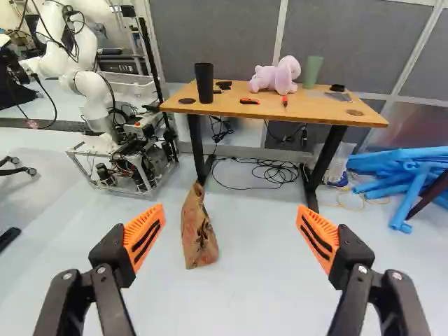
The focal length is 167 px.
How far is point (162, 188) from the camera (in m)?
1.365
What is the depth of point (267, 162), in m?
1.656
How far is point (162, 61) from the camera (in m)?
1.209
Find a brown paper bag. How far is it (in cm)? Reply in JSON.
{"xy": [197, 234], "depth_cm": 78.4}
